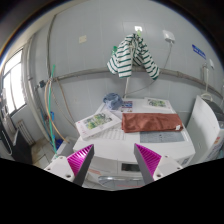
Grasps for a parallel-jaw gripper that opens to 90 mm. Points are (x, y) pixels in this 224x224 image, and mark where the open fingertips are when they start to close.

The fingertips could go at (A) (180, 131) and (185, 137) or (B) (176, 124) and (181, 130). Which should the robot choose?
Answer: B

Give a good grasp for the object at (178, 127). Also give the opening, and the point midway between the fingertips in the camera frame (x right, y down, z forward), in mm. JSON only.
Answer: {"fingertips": [[176, 124], [180, 130]], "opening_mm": 50, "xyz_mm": [356, 84, 364]}

